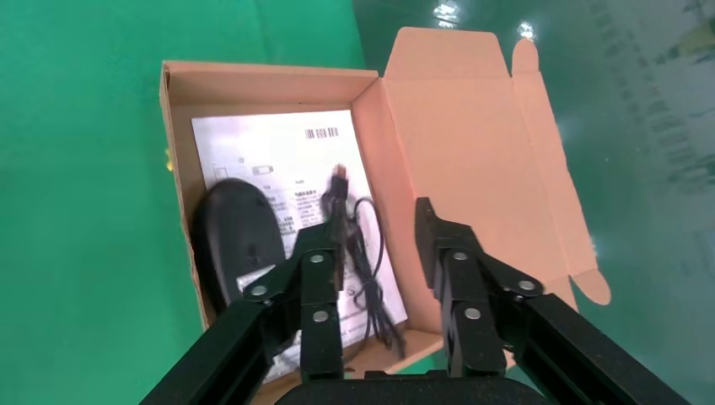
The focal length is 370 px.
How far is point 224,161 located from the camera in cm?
28.7

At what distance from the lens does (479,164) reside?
1.167 ft

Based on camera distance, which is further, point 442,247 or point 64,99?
point 64,99

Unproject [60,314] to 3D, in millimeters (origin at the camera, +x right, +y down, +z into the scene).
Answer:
(-177, 64, 215)

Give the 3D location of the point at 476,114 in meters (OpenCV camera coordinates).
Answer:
(0.116, -0.092, 0.365)

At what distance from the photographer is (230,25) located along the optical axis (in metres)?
0.322

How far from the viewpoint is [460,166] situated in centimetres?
34.5

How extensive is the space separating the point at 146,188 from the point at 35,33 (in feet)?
0.400

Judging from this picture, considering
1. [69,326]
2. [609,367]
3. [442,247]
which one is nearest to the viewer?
[609,367]

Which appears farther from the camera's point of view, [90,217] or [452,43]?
[452,43]

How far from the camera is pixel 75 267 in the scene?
0.735ft

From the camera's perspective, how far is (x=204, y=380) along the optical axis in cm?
6.8

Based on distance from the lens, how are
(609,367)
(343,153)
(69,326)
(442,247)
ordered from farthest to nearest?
(343,153)
(69,326)
(442,247)
(609,367)

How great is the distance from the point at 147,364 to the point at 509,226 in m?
0.319

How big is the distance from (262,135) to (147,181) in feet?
0.312

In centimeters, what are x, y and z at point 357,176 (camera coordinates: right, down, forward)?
(-0.2, -2.8, 34.9)

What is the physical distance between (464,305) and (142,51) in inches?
11.90

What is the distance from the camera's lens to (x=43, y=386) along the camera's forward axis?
20.4 centimetres

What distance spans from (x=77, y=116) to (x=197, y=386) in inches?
10.07

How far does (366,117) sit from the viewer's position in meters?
0.348

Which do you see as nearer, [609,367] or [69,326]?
[609,367]

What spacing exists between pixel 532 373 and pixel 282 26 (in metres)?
0.357

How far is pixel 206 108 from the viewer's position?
0.950 ft
